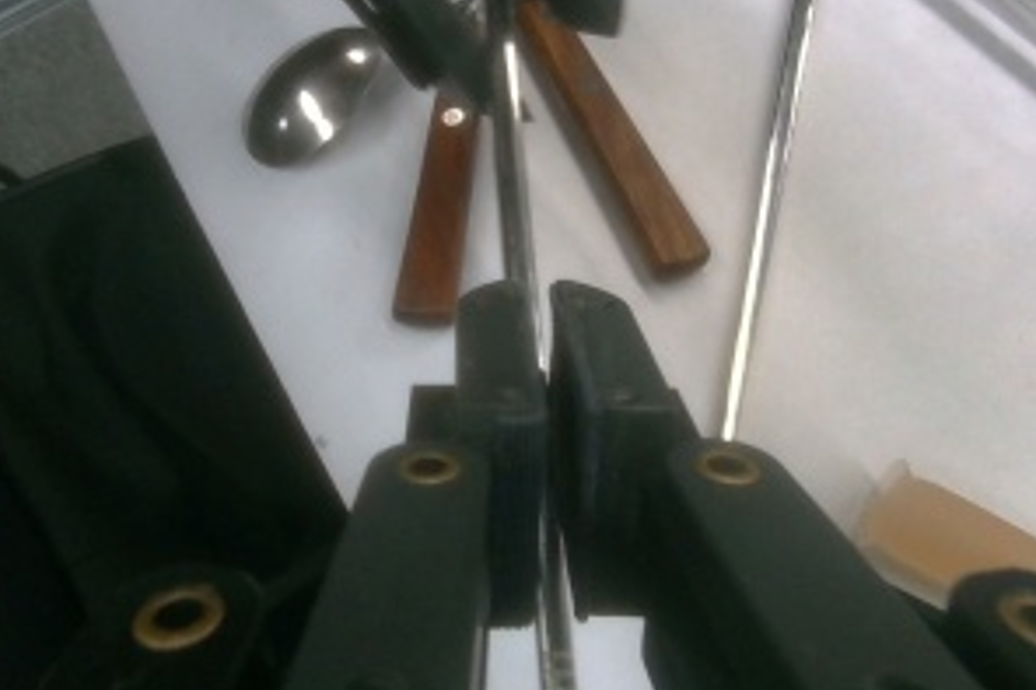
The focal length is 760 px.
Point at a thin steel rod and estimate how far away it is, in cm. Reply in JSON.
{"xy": [796, 47], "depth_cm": 22.6}
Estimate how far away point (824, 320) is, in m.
0.19
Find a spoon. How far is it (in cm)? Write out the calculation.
Position in the image: (313, 89)
Edge pixels: (280, 63), (344, 127)
Size in the image = sqrt((344 - 280)^2 + (127 - 63)^2) = 91 px
Physical size: about 2.8 cm
Depth = focal length * physical size / size in the image = 760 * 2.8 / 91 = 23.4 cm
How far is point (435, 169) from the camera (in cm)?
21.0
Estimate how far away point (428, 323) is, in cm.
20.2
